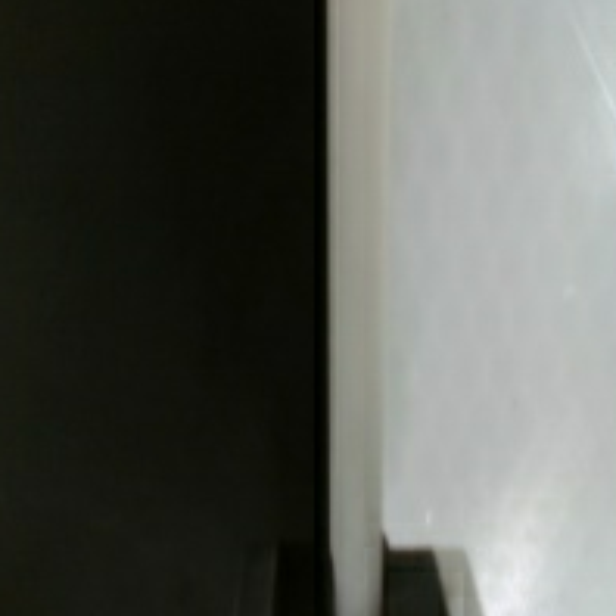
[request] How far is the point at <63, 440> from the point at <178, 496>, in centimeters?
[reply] approximately 2.5cm
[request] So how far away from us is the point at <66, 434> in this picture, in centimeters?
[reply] approximately 10.6cm
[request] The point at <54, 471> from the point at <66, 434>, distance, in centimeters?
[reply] approximately 0.6cm
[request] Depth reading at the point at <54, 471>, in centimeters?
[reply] approximately 10.7cm
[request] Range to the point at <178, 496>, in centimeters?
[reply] approximately 10.8cm
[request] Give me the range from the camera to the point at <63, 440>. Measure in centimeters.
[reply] approximately 10.6cm
